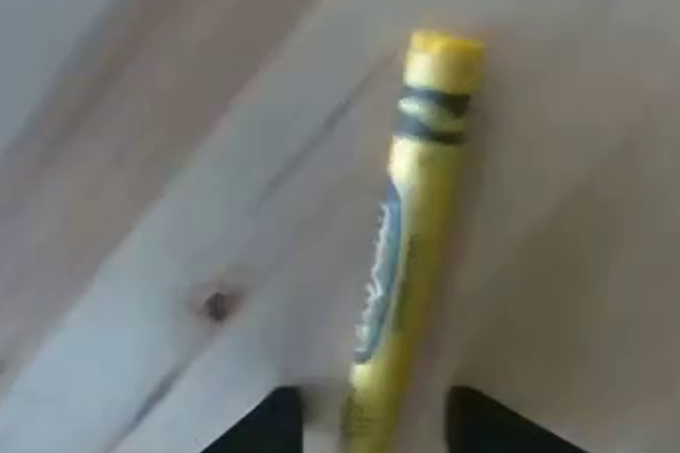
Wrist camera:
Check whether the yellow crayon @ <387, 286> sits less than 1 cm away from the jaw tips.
No
